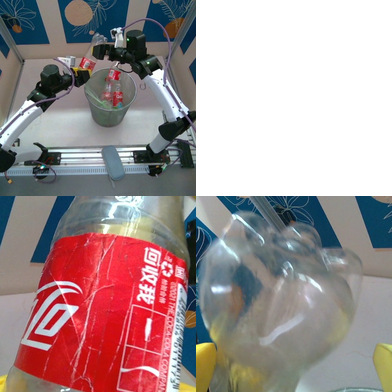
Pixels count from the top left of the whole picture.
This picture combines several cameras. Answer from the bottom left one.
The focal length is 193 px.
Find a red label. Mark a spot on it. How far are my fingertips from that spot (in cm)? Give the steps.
Where the fingertips would meet: at (79, 383), depth ≈ 9.4 cm
Red label: at (106, 331), depth ≈ 5.9 cm
Forward = object depth - fingertip depth = 5.9 - 9.4 = -3.5 cm
Right of the fingertips ≈ 0.7 cm
Down from the fingertips ≈ -2.9 cm
Total distance = √(forward² + right² + down²) = √((-3.5)² + 0.7² + (-2.9)²) = 4.6 cm
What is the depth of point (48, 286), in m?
0.07
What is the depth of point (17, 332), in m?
0.59
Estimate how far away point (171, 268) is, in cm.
6.8
